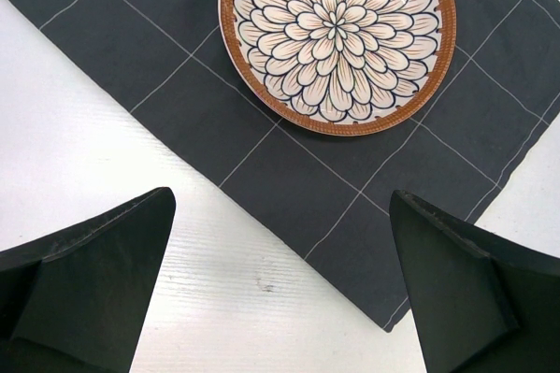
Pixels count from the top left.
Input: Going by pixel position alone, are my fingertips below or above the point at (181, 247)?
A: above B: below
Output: A: above
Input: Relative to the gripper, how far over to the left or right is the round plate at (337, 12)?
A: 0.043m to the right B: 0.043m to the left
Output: A: 0.043m to the right
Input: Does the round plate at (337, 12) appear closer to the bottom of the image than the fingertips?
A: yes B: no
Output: B: no
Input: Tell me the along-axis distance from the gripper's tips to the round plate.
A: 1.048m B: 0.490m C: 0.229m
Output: C: 0.229m
